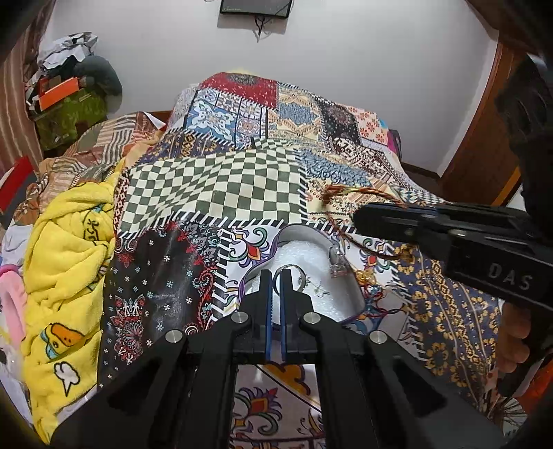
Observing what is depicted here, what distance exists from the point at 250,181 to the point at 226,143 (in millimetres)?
250

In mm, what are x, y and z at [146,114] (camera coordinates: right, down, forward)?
(-546, -452, 676)

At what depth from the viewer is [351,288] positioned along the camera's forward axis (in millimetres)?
167

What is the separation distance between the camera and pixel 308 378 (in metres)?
0.13

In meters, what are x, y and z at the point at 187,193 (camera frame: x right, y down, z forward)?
(-0.105, -0.034, 0.231)

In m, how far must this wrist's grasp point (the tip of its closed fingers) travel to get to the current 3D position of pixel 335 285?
0.07

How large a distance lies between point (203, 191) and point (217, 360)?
19.4cm

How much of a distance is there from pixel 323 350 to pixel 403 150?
2053mm

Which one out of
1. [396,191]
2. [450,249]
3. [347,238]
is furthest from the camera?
[396,191]

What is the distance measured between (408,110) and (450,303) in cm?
171.0

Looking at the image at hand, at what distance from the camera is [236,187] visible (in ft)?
0.76

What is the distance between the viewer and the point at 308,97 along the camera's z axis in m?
0.65

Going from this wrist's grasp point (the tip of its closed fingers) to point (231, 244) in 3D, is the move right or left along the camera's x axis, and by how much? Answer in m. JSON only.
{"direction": "left", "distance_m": 0.044}

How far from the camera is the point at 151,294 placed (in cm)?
16.1

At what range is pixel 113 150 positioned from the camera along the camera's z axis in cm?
59.0

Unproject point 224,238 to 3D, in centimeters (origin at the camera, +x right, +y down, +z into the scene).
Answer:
(-5.2, 1.6, 20.4)

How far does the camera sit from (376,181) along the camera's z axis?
0.31 metres

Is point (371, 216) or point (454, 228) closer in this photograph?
point (454, 228)

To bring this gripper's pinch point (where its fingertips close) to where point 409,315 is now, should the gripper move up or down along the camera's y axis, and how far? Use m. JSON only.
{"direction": "down", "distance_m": 0.068}

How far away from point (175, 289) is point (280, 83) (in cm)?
73.1

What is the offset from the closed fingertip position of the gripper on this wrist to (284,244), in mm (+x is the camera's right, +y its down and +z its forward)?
(7, -15, 58)

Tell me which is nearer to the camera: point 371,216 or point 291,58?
point 371,216

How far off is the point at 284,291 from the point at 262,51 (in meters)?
1.42

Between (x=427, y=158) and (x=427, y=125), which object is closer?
(x=427, y=125)

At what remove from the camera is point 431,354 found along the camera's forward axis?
0.15m

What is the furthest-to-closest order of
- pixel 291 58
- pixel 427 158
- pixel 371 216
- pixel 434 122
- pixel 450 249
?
pixel 427 158
pixel 434 122
pixel 291 58
pixel 371 216
pixel 450 249

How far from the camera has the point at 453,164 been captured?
59.98 inches
